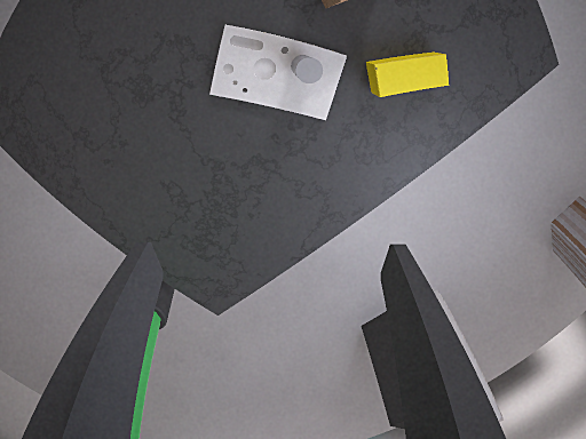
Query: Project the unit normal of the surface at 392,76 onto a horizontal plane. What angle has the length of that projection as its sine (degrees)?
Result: 0
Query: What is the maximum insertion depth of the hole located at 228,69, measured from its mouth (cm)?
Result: 0.3
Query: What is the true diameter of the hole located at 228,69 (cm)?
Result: 1.2
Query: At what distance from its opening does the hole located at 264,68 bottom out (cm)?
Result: 0.3
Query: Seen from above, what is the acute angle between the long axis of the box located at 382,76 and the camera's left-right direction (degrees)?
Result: 14
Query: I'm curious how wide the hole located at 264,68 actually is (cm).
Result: 2.4
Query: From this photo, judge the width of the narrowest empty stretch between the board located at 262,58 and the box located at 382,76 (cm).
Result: 2.5
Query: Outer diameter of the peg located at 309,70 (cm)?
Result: 2.5
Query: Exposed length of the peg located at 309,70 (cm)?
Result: 5.1
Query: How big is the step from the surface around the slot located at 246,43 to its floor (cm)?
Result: 0.5
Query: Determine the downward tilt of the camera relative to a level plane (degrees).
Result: 56
